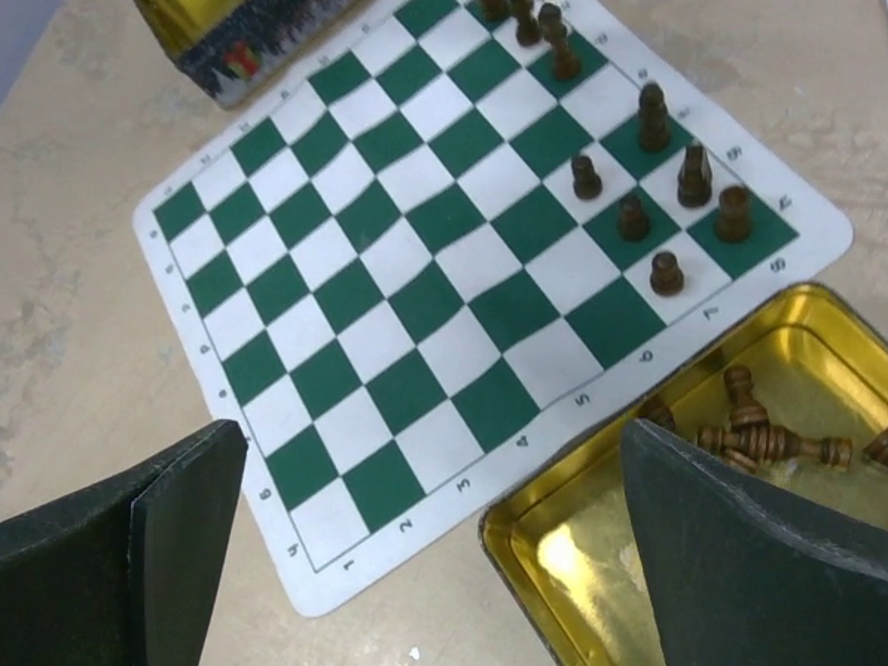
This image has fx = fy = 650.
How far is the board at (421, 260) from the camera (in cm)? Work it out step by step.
True size ≈ 33.4 cm
Edge pixels: (210, 409), (681, 77)
Size in pixels = √((681 - 210)² + (409 - 77)²) = 576 px
Depth = focal length × true size / size in pixels = 650 × 33.4 / 576 = 37.7 cm
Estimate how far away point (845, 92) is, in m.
0.316
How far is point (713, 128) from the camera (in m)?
0.334
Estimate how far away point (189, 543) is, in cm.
11.6
